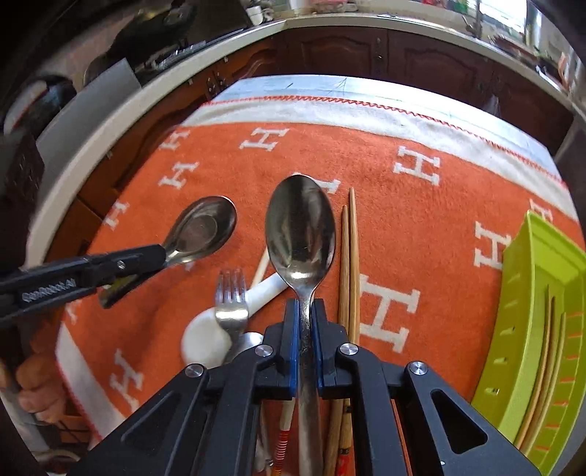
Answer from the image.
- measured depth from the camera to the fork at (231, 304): 13.7 cm.
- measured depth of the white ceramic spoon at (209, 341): 12.8 cm.
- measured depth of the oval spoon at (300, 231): 13.7 cm.
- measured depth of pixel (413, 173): 18.4 cm.
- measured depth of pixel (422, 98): 25.5 cm.
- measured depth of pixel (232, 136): 25.5 cm.
